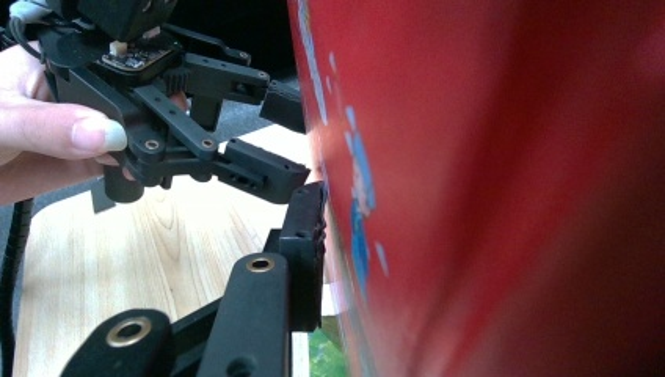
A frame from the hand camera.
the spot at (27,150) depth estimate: 14.5 cm
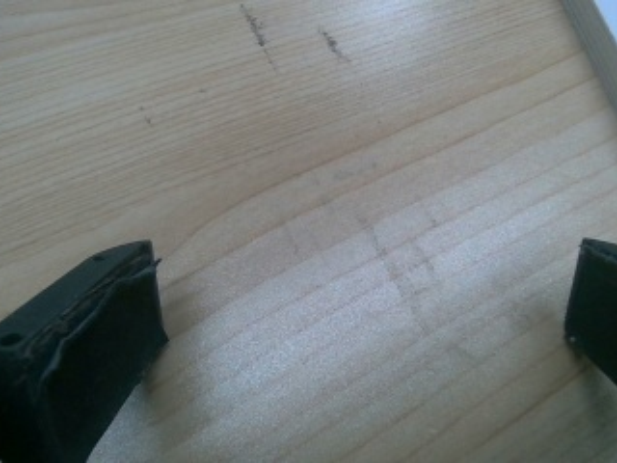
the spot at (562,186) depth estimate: 11.4 cm
